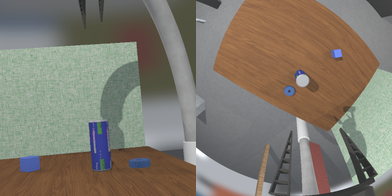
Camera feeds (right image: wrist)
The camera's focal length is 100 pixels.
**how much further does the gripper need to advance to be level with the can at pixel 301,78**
About 26.0 centimetres along the axis.

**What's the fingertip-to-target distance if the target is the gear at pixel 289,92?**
Around 39.1 centimetres to the gear at pixel 289,92.

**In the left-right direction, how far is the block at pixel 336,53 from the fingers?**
Roughly 17.0 centimetres right.

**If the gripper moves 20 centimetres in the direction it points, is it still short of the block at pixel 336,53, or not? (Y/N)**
Y

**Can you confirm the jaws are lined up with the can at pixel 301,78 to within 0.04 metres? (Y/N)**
Y

